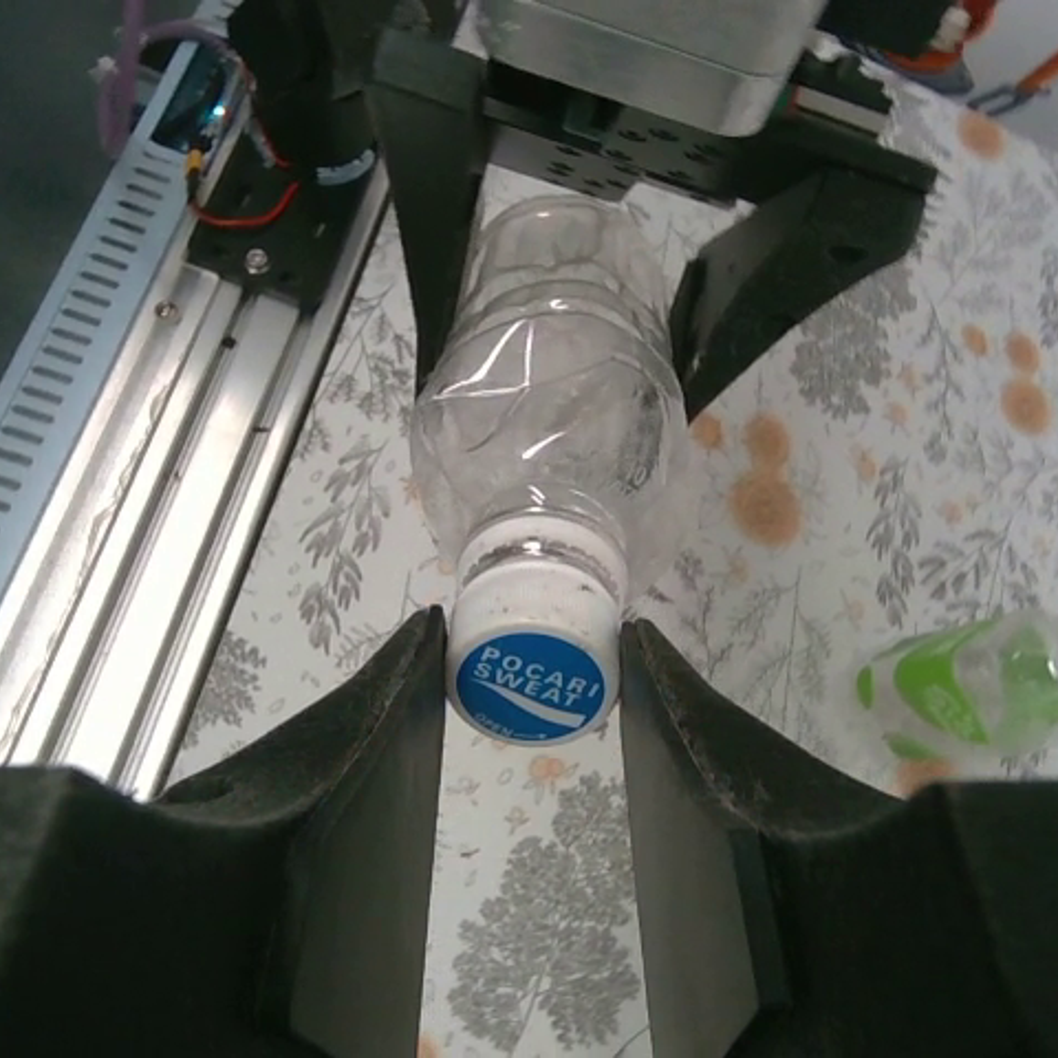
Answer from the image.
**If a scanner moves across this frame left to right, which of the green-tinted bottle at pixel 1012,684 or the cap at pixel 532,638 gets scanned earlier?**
the cap

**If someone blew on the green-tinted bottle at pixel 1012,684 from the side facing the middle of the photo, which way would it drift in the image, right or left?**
right

